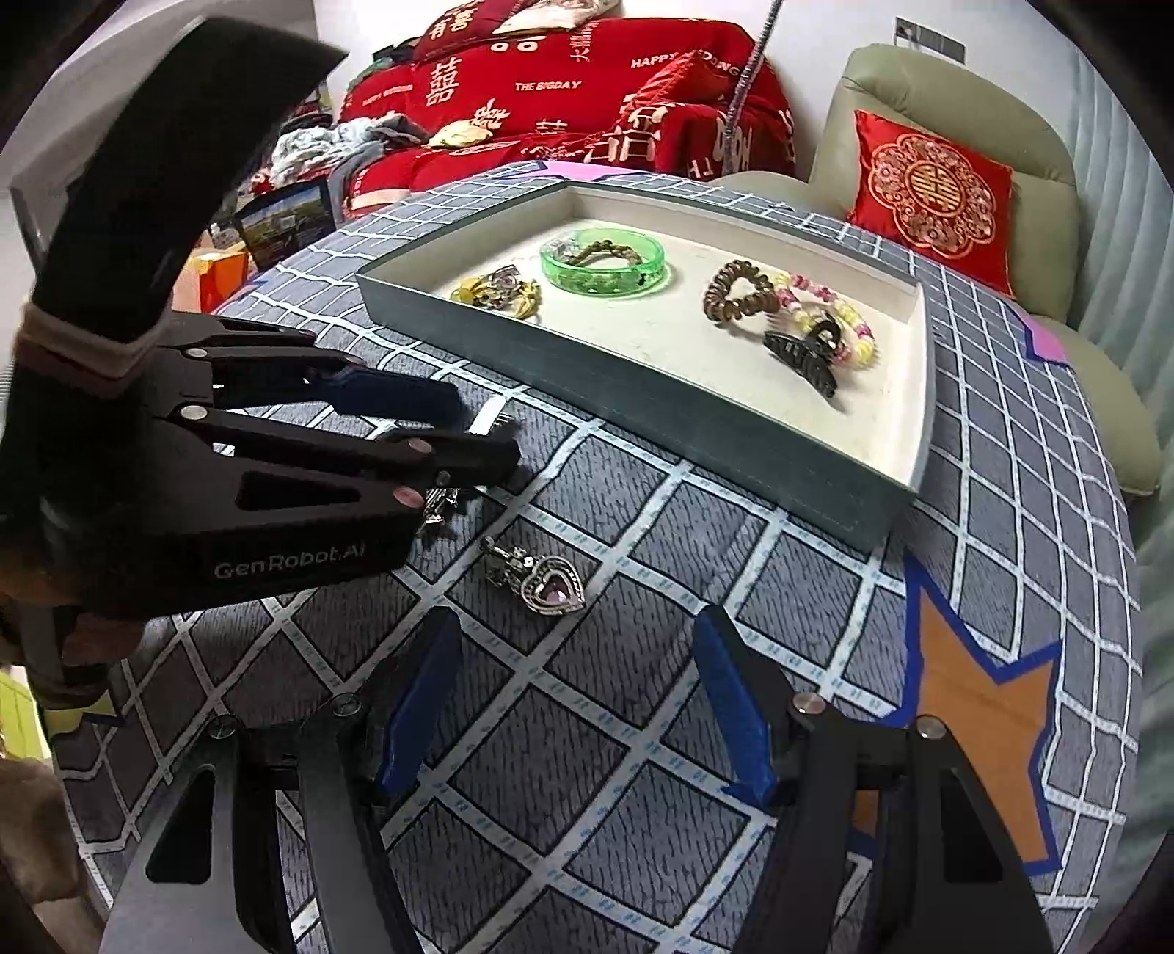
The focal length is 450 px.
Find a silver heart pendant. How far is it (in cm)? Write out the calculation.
Position in the image: (552, 591)
Endpoints: (520, 585), (582, 585)
Span in pixels = 582 − 520 = 62 px
Actual span ≈ 1.9 cm
Distance from the camera = focal length × actual span / span in pixels = 450 × 1.9 / 62 = 13.8 cm
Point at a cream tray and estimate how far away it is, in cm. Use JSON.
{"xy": [784, 459], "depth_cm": 13.1}
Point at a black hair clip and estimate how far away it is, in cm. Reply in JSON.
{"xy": [808, 356], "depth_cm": 17.5}
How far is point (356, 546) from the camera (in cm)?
8.3
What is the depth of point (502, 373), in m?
0.198
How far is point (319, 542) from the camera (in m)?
0.076
